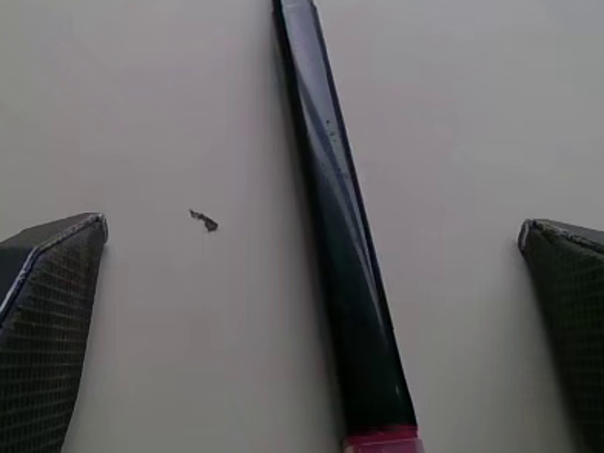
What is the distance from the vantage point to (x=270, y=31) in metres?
0.125

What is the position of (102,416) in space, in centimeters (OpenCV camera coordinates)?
(-3.0, 2.9, 8.9)

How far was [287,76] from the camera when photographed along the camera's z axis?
0.112 meters

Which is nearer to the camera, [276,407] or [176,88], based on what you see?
[276,407]

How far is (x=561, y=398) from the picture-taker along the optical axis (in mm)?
99

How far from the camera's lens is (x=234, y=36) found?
0.123m

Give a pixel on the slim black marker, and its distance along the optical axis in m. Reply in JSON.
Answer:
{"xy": [341, 222], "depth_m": 0.097}

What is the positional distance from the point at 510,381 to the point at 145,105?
0.080 metres

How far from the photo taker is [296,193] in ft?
0.358

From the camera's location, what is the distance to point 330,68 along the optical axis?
0.112 m

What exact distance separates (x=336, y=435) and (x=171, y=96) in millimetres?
68

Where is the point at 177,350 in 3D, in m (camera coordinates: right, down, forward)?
(-0.020, 0.020, 0.095)

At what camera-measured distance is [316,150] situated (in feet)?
0.337

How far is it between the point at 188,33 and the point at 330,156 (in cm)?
4.5

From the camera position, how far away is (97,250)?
97 millimetres

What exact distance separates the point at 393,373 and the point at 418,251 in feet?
0.084
